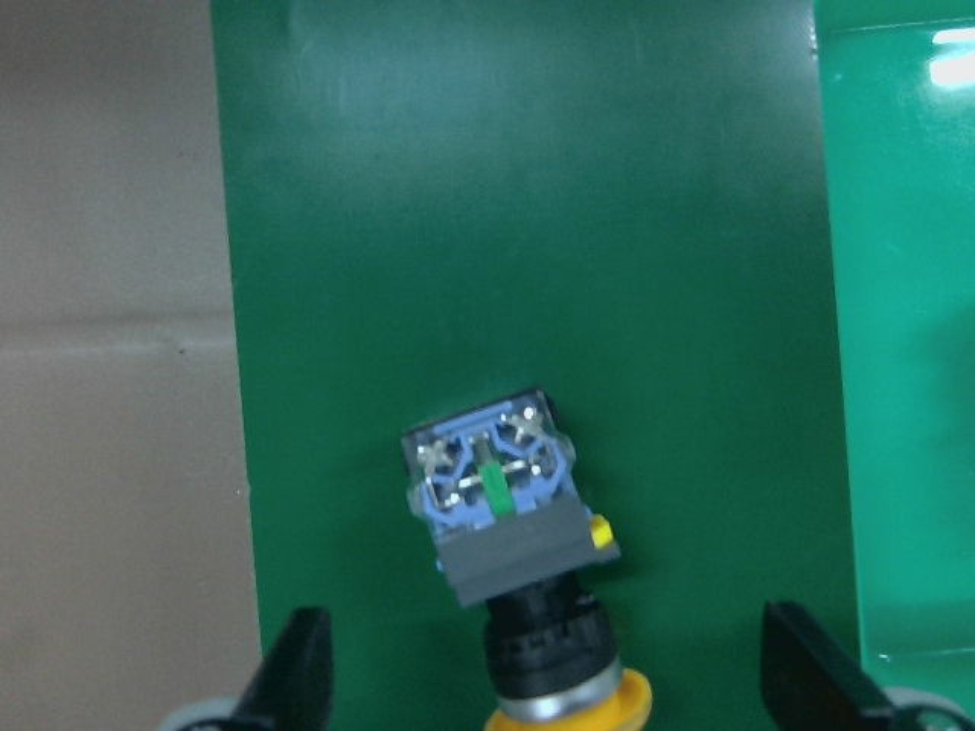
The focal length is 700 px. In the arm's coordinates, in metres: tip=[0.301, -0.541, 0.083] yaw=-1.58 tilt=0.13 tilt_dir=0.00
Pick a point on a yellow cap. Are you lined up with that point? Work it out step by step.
Yellow cap: pixel (628, 708)
Spot straight below the gripper: (544, 625)
Gap right in the picture ~ 0.016 m
Gap up in the picture ~ -0.014 m
Picture right, in the arm's axes = (cos(yaw), sin(yaw)) = (cos(-1.58), sin(-1.58)) = (-0.009, -1.000)
Picture up, in the arm's axes = (-sin(yaw), cos(yaw)) = (1.000, -0.009)
Move = gap right * picture right + gap up * picture up = 0.016 * (-0.009, -1.000) + (-0.014) * (1.000, -0.009) = (-0.014, -0.016) m
Target = tip + move = (0.301, -0.541) + (-0.014, -0.016) = (0.287, -0.557) m
Length of the move = sqrt((-0.014)**2 + (-0.016)**2) = 0.021 m
Lined up (within 0.02 m)? 0.021 >= 0.02, so no
